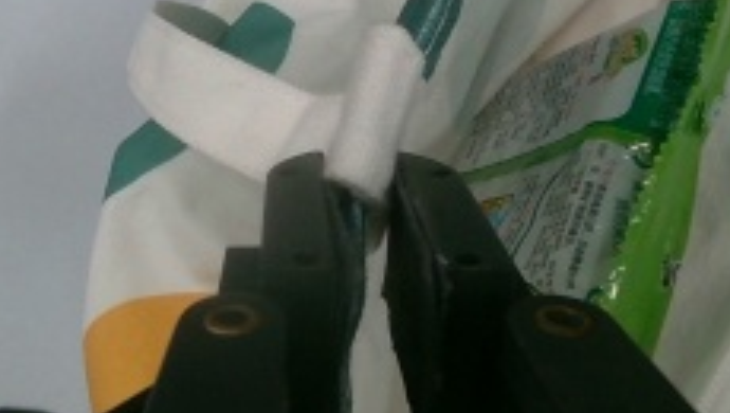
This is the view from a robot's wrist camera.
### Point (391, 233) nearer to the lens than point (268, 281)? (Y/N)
N

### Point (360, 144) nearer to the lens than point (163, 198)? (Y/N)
Y

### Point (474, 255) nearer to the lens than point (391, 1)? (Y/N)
Y

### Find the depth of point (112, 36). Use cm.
around 28.4cm

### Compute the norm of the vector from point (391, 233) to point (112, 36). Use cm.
around 22.0cm

